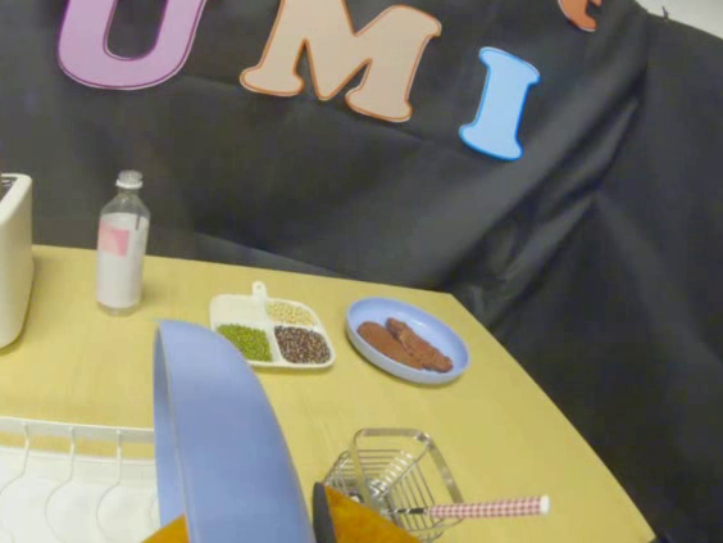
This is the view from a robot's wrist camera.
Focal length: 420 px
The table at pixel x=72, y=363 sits 0.373 m from the camera.
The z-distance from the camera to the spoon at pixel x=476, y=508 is 0.226 m.
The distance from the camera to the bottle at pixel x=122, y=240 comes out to 0.443 m.
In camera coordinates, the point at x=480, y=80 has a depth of 0.867 m.
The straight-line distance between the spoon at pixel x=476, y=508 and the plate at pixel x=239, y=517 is 0.221 m.
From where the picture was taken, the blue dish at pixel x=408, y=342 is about 0.645 m away.
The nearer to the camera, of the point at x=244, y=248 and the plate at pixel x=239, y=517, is the plate at pixel x=239, y=517.
